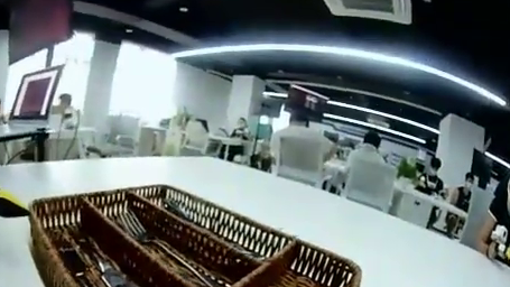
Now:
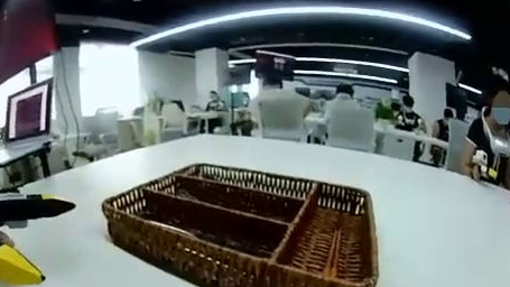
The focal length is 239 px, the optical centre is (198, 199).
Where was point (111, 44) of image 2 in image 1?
[153, 50]
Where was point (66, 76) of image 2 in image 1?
[104, 72]
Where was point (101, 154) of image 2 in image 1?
[113, 155]
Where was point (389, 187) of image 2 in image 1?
[394, 258]
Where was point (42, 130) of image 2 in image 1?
[41, 115]
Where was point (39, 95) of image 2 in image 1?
[48, 80]
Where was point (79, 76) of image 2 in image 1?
[113, 74]
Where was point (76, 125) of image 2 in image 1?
[100, 120]
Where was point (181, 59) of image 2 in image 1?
[218, 80]
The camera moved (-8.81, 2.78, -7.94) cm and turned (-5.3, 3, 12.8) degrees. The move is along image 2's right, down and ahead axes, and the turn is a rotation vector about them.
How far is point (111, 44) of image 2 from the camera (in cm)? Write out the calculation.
Same point in image 1: (153, 50)
Lens distortion: too large to triangulate
Depth by eye ~ 380.0 cm
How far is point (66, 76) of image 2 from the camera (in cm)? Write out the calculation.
Same point in image 1: (104, 72)
Lens distortion: too large to triangulate
Depth by eye ~ 334.2 cm
